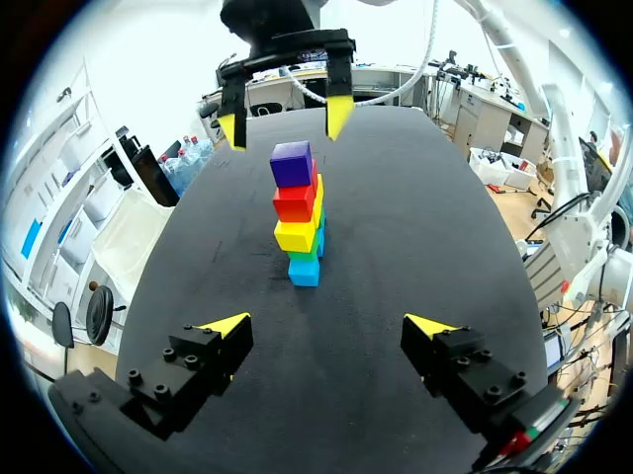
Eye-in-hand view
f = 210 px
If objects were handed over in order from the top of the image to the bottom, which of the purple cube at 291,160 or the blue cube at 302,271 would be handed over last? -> the blue cube
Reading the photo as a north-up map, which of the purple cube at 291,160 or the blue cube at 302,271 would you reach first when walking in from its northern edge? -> the purple cube
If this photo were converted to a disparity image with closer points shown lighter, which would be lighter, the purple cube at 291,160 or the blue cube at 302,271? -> the purple cube
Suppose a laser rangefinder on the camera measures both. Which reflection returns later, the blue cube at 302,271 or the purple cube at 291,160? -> the blue cube
